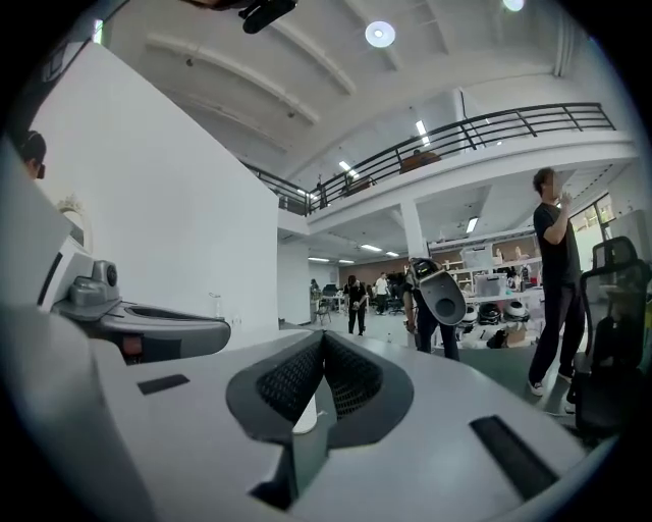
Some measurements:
point 336,240 range from camera:
4.4 m.
point 222,303 to point 425,184 dist:
2.9 m.
sensor-to-point 241,304 distance:
1.0 m.
straight-line distance point 226,267 to point 241,304:
0.3 m.
